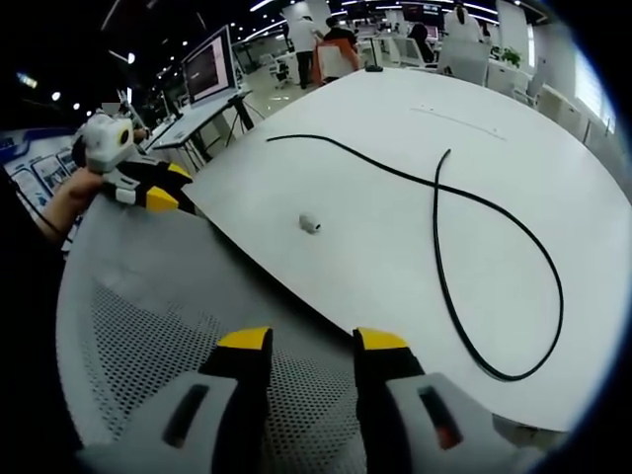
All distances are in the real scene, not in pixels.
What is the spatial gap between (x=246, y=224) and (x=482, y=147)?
525 mm

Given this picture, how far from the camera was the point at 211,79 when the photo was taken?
47.2 cm

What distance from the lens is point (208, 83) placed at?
0.491m

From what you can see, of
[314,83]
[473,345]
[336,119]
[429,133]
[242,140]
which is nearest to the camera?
[473,345]

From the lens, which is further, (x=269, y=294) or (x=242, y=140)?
(x=242, y=140)

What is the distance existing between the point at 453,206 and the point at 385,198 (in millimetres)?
110

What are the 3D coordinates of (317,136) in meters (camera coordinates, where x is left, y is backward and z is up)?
(-0.003, -0.462, 0.248)

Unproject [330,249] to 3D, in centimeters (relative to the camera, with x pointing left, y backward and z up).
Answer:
(-1.9, -28.0, -1.4)

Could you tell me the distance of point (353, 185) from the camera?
0.339m

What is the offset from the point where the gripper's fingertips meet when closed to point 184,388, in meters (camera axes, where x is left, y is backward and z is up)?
(0.050, 0.078, 0.010)

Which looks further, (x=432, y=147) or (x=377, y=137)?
(x=377, y=137)

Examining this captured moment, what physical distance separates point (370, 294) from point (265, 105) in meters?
4.258

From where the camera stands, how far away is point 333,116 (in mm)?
518

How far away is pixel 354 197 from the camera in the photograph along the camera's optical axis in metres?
0.321

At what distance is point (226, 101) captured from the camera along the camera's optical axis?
1.518ft

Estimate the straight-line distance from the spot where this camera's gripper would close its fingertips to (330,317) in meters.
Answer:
0.108

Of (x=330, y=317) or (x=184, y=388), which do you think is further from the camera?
(x=330, y=317)

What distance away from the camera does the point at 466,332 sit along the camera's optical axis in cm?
17.2

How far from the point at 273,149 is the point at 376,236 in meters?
0.358

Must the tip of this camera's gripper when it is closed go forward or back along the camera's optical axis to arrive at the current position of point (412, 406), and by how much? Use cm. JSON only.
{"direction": "back", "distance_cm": 8.5}

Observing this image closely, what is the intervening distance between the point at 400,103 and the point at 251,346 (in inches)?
27.00

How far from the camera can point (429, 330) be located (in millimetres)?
189

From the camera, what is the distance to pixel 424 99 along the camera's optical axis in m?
0.498

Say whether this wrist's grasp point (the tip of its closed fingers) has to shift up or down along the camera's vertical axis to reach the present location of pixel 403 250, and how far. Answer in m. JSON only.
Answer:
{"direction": "up", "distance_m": 0.047}

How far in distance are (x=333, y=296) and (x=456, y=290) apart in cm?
15.2

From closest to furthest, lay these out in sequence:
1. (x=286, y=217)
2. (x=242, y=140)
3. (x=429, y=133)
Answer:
(x=286, y=217), (x=429, y=133), (x=242, y=140)

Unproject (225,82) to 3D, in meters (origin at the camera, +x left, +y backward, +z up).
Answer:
(0.278, -0.460, 0.481)
